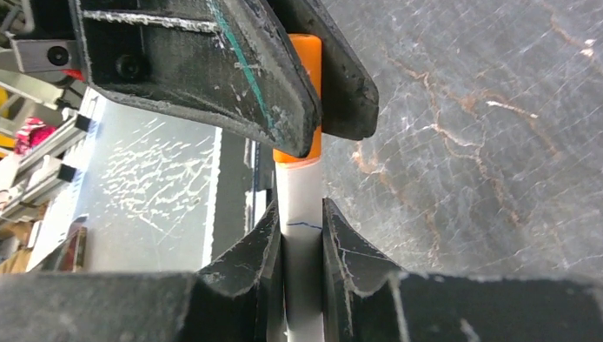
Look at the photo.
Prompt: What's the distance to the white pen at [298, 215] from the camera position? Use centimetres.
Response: 10.8

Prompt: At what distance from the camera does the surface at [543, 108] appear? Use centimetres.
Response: 22.8

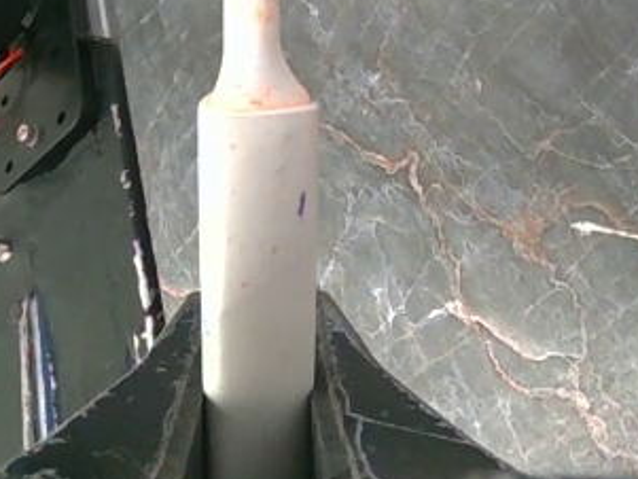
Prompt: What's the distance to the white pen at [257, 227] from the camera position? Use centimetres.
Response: 9.4

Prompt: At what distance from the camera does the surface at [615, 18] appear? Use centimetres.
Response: 23.8

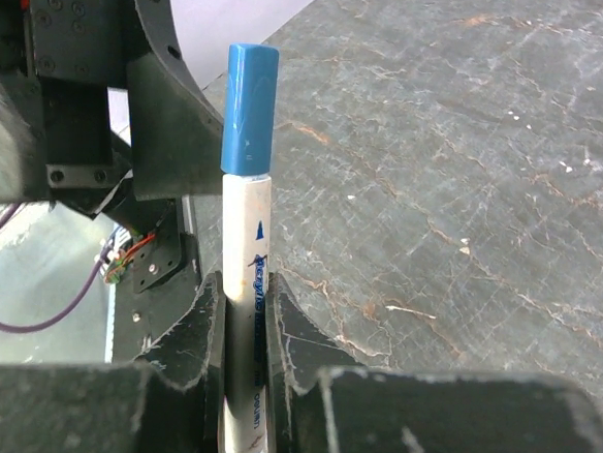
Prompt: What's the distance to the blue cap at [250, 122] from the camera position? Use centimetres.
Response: 10.4

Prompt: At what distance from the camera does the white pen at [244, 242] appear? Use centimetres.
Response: 11.3

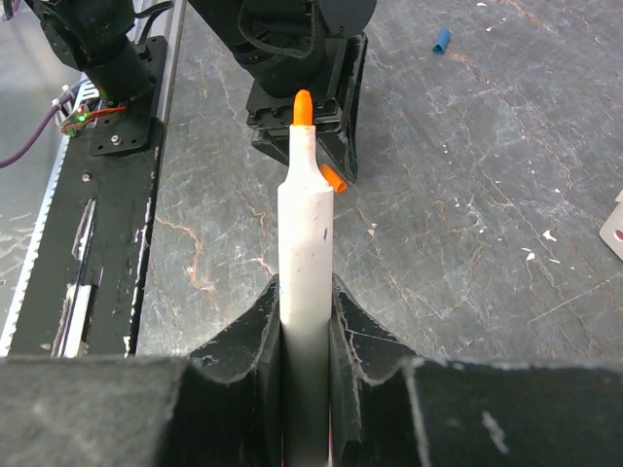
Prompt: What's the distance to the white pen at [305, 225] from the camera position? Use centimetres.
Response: 9.3

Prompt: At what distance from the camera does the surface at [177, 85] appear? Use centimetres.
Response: 51.4

